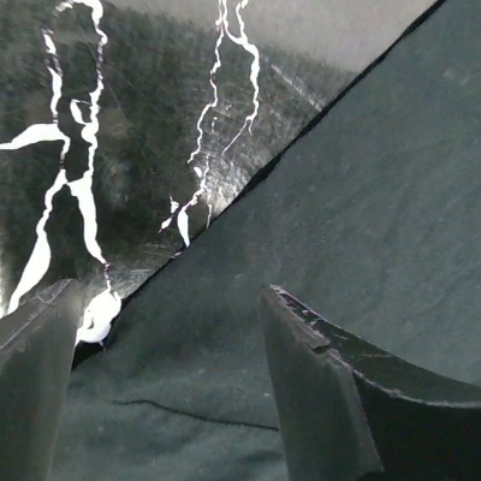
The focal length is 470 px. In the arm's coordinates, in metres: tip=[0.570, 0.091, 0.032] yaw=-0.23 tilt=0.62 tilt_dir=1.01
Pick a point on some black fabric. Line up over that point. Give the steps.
Black fabric: at (407, 220)
Where the gripper would land: (160, 277)
Error right in the image ≈ 0.093 m
Error up in the image ≈ 0.017 m
Image right, in the arm's axes = (cos(yaw), sin(yaw)) = (cos(-0.23), sin(-0.23)) = (0.974, -0.228)
Image up, in the arm's axes = (-sin(yaw), cos(yaw)) = (0.228, 0.974)
Move = error right × image right + error up × image up = 0.093 × (0.974, -0.228) + 0.017 × (0.228, 0.974) = (0.094, -0.005) m
Target = tip + move = (0.570, 0.091) + (0.094, -0.005) = (0.664, 0.086) m
Length of the move = √(0.094² + (-0.005)²) = 0.094 m
Lined up before the move (within 0.02 m)? 0.094 ≥ 0.02, so no
